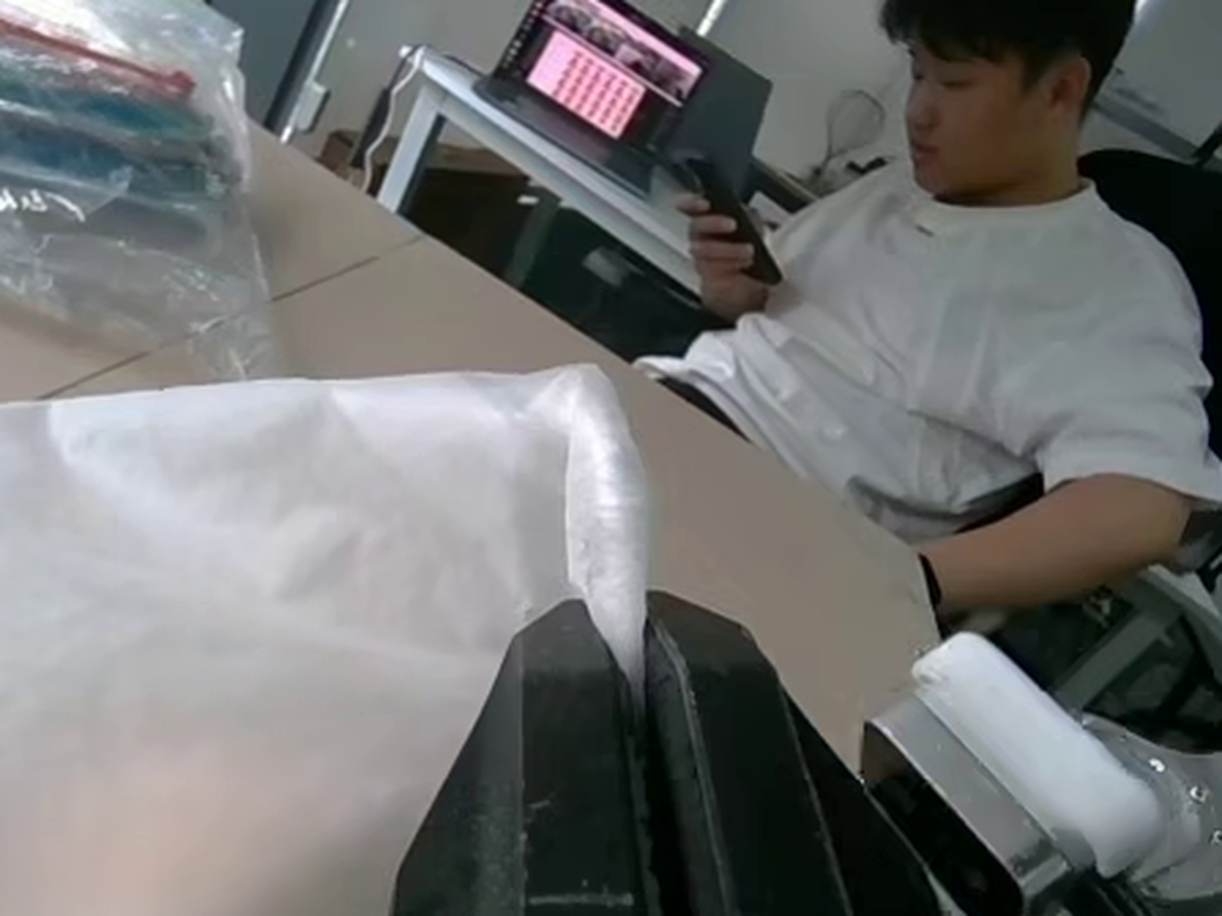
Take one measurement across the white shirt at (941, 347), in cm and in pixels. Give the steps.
Physical size ≈ 48.7 cm
Opposite edges: (684, 379), (1199, 317)
Size in the image = √((1199 − 684)² + (379 − 317)²) = 519 px
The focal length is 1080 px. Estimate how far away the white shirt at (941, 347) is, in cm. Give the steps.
Depth = focal length × physical size / size in the image = 1080 × 48.7 / 519 = 101.3 cm
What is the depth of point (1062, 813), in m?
0.208
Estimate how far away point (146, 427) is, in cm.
12.4
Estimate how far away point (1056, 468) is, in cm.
99.3
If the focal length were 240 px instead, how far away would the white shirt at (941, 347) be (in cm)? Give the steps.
Depth = focal length × physical size / size in the image = 240 × 48.7 / 519 = 22.5 cm
